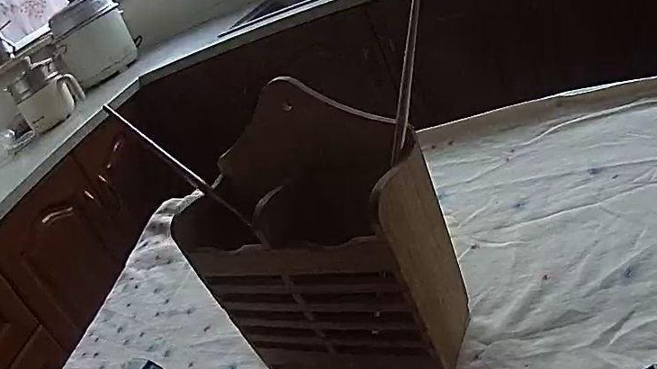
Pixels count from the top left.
The breadth of the slatted wooden utensil holder is about 194 mm.
In camera coordinates, the slatted wooden utensil holder has a depth of 289 mm.
